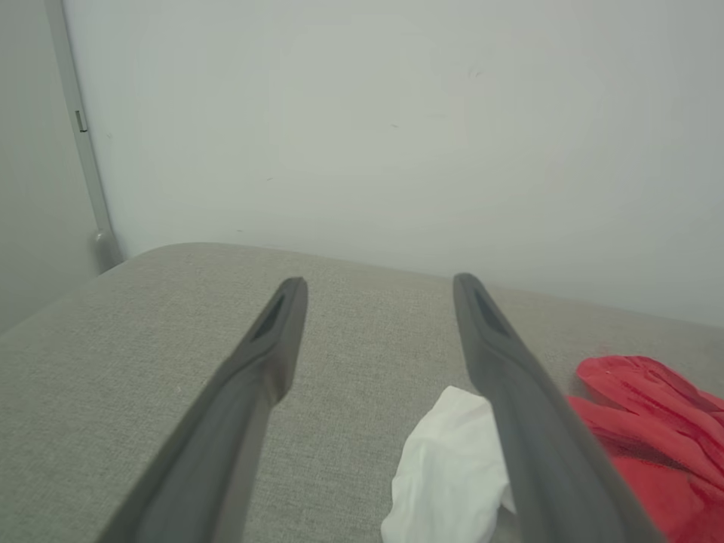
Which of the two, the surface at column 259, row 189 or the red cloth at column 709, row 445, is further from the camera? The surface at column 259, row 189 lies farther out.
Which of the two, the surface at column 560, row 329 or the surface at column 258, row 337, is further from the camera? The surface at column 560, row 329 lies farther out.
Which of the two, the surface at column 476, row 110 or the surface at column 414, row 341, is further from the camera? The surface at column 476, row 110 lies farther out.
